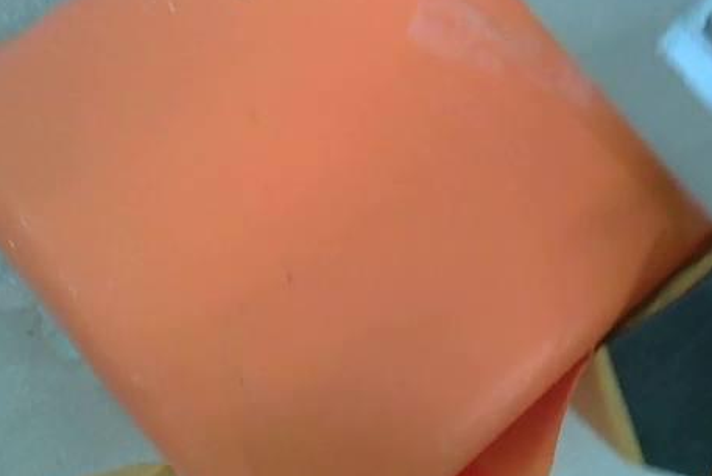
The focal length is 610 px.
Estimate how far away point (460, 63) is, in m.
0.173
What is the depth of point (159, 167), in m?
0.150
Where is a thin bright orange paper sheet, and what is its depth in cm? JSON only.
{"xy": [337, 219], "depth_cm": 15.4}
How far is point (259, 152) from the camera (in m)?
0.155
